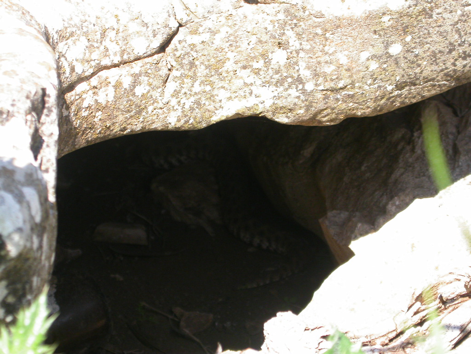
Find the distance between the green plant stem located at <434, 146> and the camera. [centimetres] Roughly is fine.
Around 77 centimetres
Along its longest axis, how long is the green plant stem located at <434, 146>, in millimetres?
Around 100 millimetres
